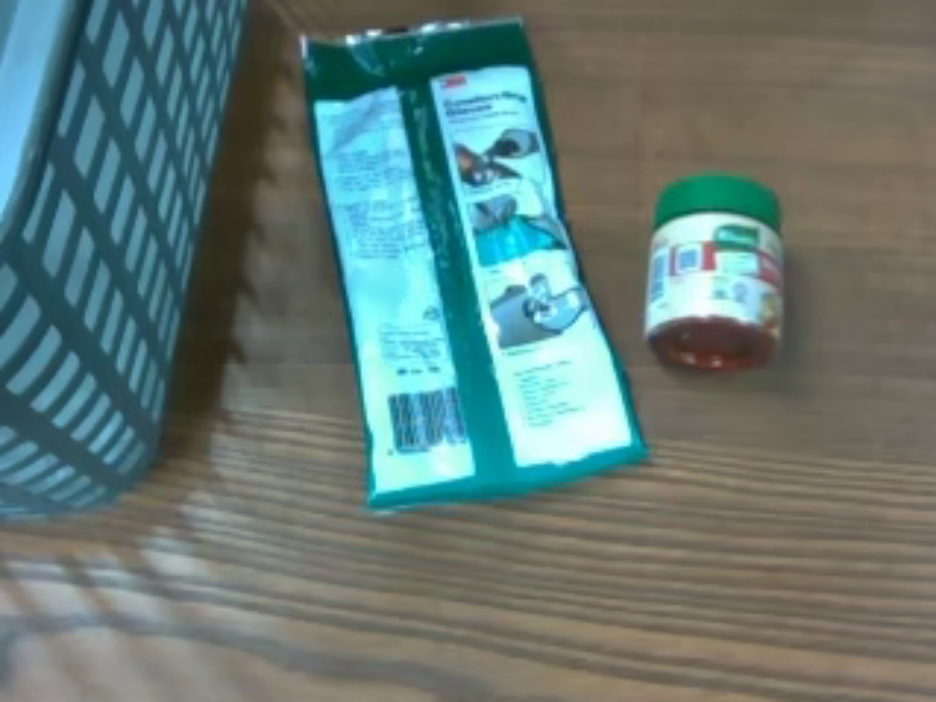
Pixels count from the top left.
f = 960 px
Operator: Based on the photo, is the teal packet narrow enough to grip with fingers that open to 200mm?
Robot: yep
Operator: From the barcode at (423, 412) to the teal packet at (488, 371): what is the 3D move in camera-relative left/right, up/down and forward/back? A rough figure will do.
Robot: 32mm right; 19mm up; 12mm forward
